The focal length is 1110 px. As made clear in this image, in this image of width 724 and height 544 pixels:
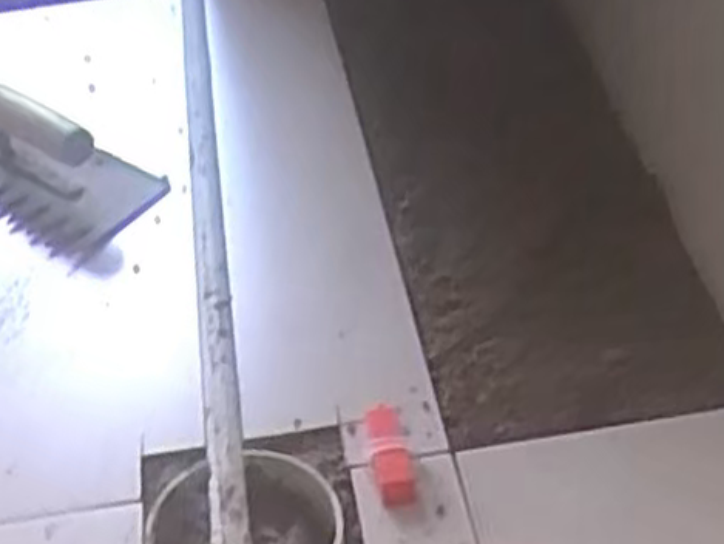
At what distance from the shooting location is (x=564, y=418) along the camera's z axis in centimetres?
66.1

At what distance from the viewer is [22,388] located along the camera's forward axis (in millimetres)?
701

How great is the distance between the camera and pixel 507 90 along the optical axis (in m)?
0.78

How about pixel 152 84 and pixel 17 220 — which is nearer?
pixel 17 220

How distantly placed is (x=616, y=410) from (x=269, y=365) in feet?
2.56

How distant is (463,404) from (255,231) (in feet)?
2.08

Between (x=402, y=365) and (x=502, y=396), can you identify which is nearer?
(x=502, y=396)

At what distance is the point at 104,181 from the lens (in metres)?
0.81

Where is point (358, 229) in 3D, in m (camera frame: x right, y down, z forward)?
(-0.003, -0.040, 1.058)

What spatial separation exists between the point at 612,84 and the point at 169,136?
1.102ft

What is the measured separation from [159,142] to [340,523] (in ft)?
1.20

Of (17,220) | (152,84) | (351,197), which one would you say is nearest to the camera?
(17,220)

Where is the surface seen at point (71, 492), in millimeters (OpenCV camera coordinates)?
(-168, 128, 637)

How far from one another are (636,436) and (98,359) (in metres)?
0.34

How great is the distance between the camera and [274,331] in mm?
1349

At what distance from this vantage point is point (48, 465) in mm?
651

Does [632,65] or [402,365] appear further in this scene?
[402,365]

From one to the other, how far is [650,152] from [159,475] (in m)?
0.51

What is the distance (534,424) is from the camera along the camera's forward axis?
2.177 ft

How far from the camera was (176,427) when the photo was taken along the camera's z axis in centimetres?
65.8

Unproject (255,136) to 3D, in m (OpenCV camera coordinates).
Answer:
(-0.111, -0.142, 1.159)

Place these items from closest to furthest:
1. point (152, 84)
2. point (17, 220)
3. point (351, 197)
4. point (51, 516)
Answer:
point (51, 516) < point (17, 220) < point (152, 84) < point (351, 197)

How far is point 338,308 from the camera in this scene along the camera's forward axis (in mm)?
1213
